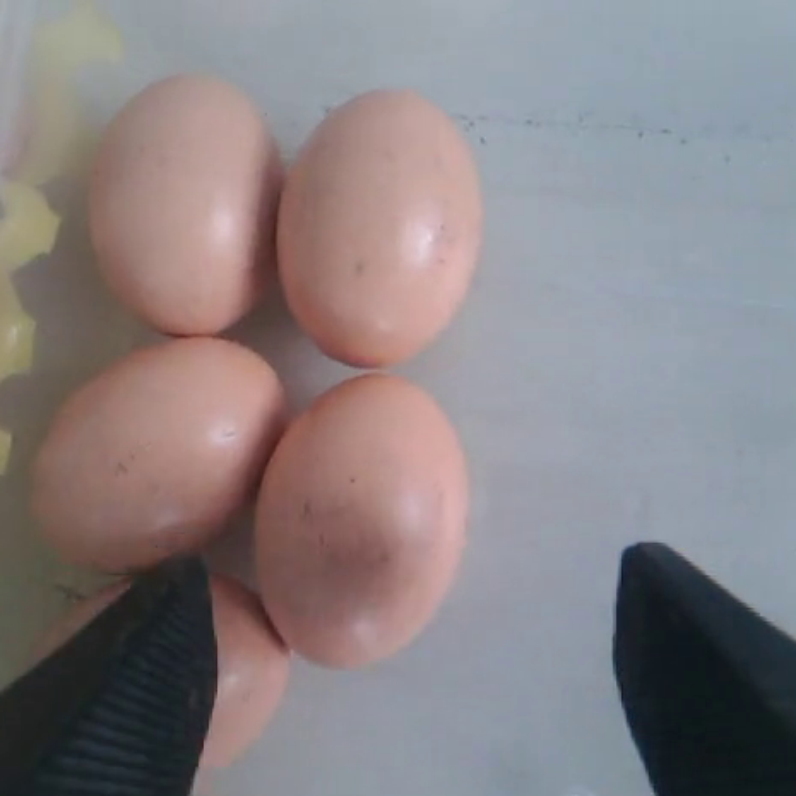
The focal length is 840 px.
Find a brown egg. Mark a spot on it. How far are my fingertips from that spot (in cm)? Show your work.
Where the fingertips would meet: pixel (412, 615), depth: about 12.0 cm
Brown egg: pixel (363, 492), depth: about 15.6 cm
Ahead = object depth - fingertip depth = 15.6 - 12.0 = 3.6 cm
Right of the fingertips: about -0.8 cm
Down from the fingertips: about -1.3 cm
Straight-line distance = sqrt(ahead^2 + right^2 + down^2) = sqrt(3.6^2 + (-0.8)^2 + (-1.3)^2) = 3.9 cm
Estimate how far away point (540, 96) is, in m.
0.205
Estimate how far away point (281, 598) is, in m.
0.161
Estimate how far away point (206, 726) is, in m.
0.115
